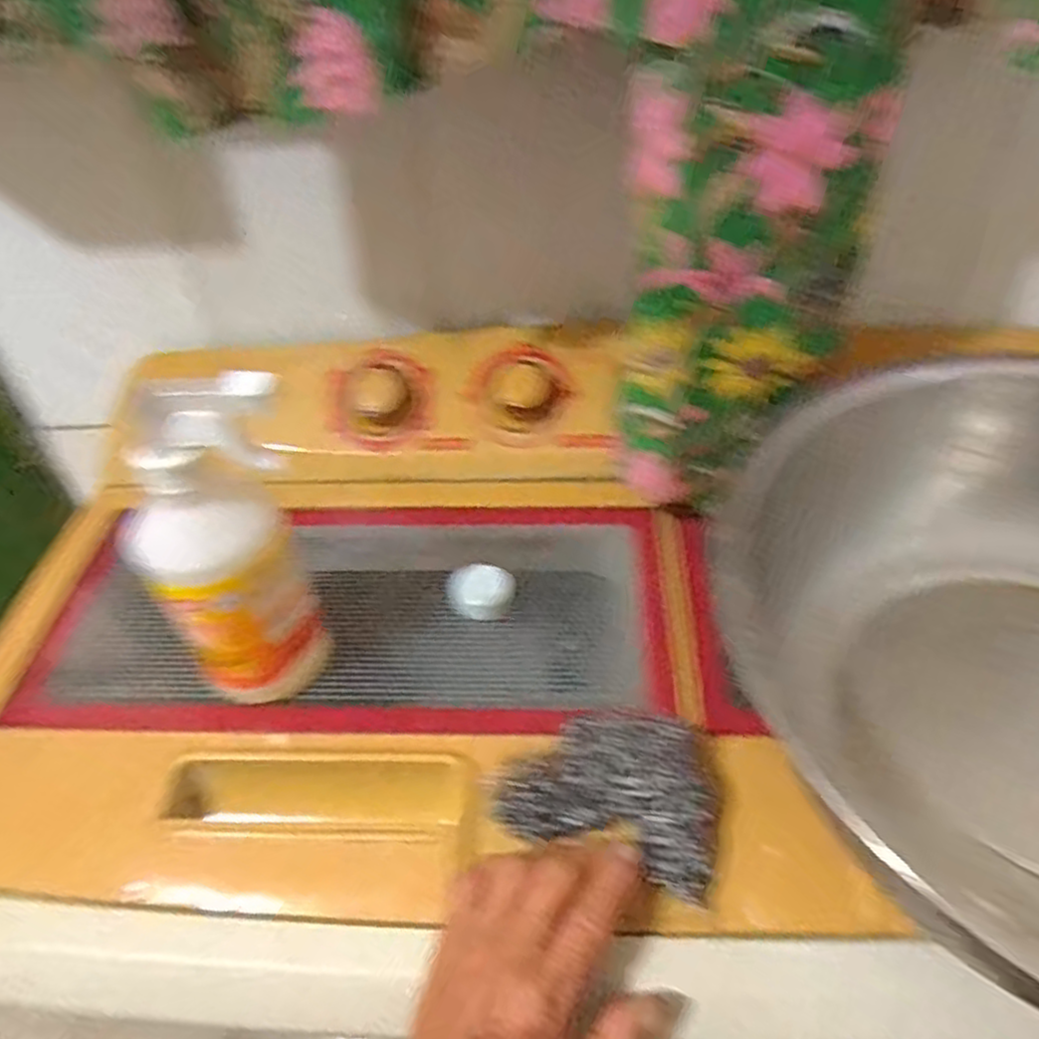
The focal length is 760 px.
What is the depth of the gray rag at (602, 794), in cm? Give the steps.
Edge pixels: (490, 808), (720, 808)
Physical size ≈ 11.7 cm
Apparent size = 720 - 490 = 230 px
Distance = focal length × physical size / apparent size = 760 × 11.7 / 230 = 38.7 cm
